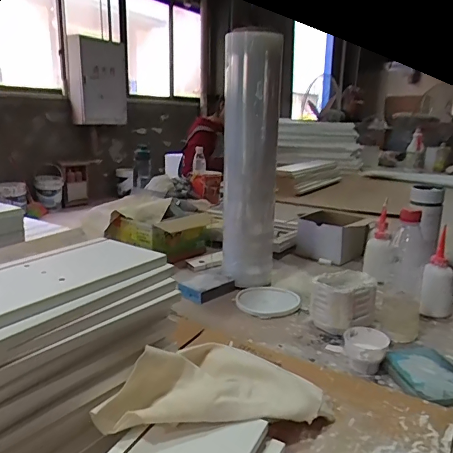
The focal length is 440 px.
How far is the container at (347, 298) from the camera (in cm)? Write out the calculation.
Endpoints: (309, 302), (375, 302)
Physical size ≈ 11.7 cm
Size in the image = 375 - 309 = 66 px
Distance = focal length × physical size / size in the image = 440 × 11.7 / 66 = 78.0 cm
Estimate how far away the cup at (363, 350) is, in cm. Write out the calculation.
Endpoints: (366, 326), (366, 374)
Physical size ≈ 7.2 cm
Size in the image = 374 - 326 = 48 px
Distance = focal length × physical size / size in the image = 440 × 7.2 / 48 = 66.0 cm
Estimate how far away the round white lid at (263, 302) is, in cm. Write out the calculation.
Endpoints: (235, 302), (301, 302)
Physical size ≈ 13.2 cm
Size in the image = 301 - 235 = 66 px
Distance = focal length × physical size / size in the image = 440 × 13.2 / 66 = 88.0 cm
